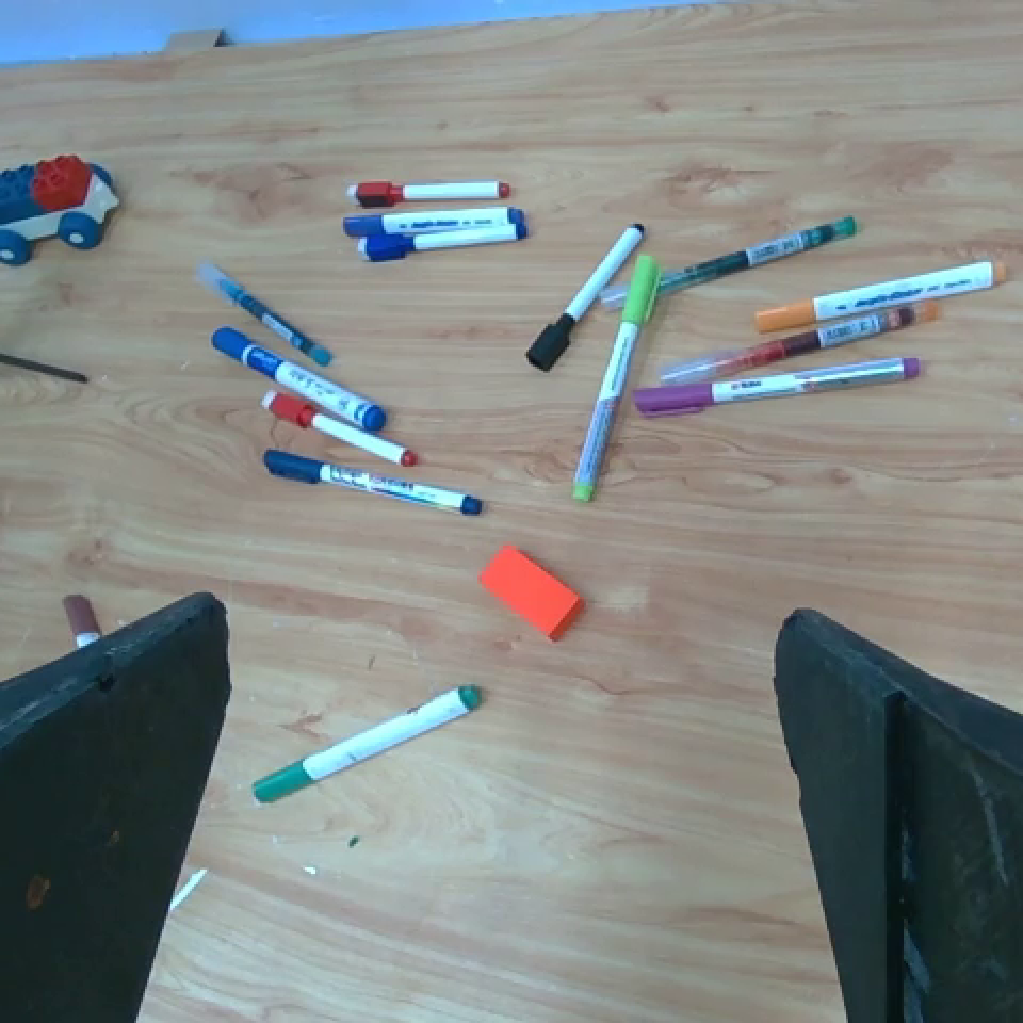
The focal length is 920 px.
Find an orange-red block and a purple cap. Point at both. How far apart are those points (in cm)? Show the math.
Orange-red block: pixel (516, 580), depth ~ 45.3 cm
Purple cap: pixel (655, 399), depth ~ 47.5 cm
Offset across the image ~ 11.7 cm
Depth offset = 47.5 - 45.3 = 2.2 cm
Total distance = sqrt(offset across the image**2 + depth offset**2) = sqrt(11.7**2 + 2.2**2) = 11.9 cm
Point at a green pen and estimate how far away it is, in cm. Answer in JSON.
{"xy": [680, 278], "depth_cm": 50.6}
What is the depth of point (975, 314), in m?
0.453
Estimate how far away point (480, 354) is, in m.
0.533
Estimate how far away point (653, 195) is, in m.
0.543
